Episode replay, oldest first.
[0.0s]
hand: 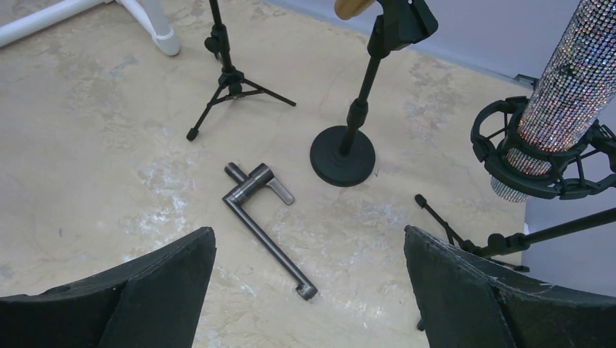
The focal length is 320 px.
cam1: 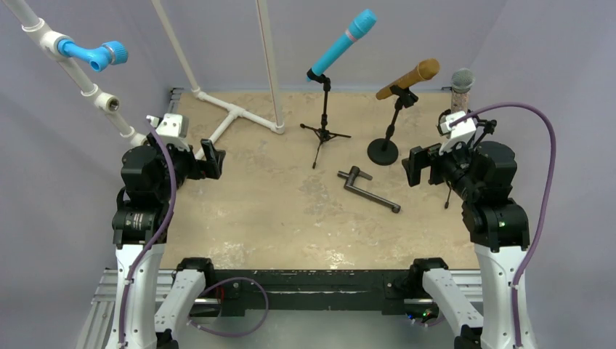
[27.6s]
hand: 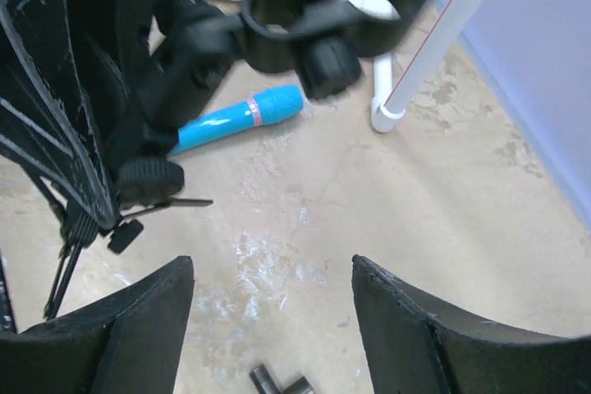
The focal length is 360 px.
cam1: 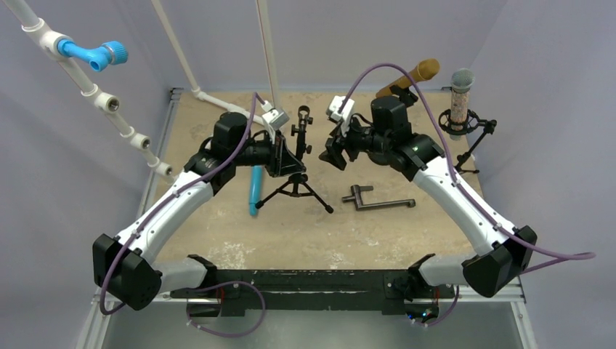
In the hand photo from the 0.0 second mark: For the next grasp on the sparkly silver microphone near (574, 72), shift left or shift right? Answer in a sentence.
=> Relative to the gripper, the sparkly silver microphone near (574, 72) is on the right.
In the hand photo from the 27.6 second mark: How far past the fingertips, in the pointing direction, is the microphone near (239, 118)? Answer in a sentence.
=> Counting only the direction the gripper points, the microphone near (239, 118) is ahead of the jaw tips by 11.9 inches.
